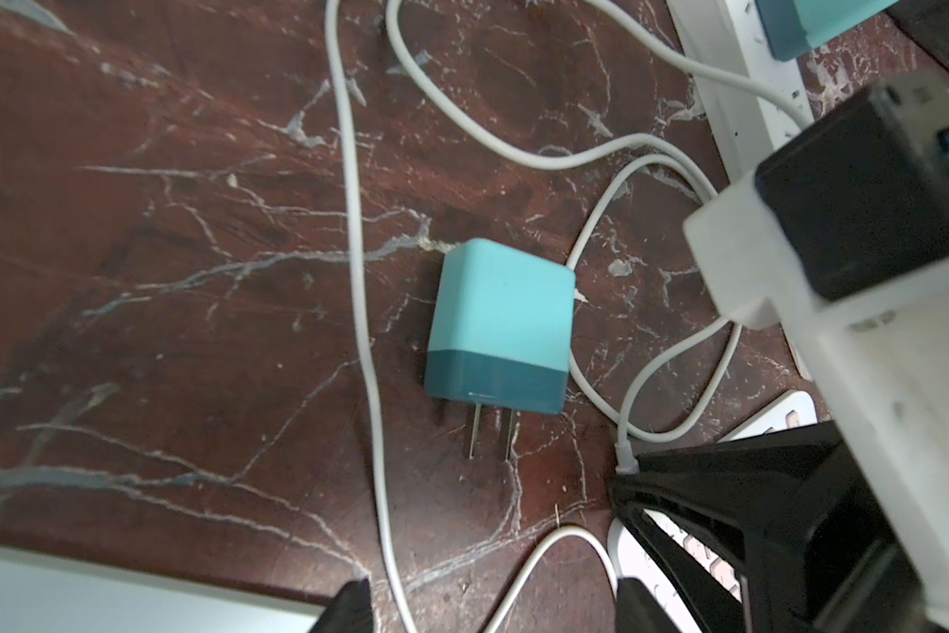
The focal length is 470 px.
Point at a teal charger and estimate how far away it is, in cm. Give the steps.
Position in the image: (499, 347)
Opposite edges: (491, 404), (515, 249)
Size in the image = √((515 − 491)² + (404 − 249)²) = 157 px
Actual size ≈ 4.3 cm
Distance from the camera = focal length × actual size ÷ size in the image = 470 × 4.3 ÷ 157 = 12.9 cm
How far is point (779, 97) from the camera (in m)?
0.21
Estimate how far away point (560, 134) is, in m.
0.18
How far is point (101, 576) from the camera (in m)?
0.11
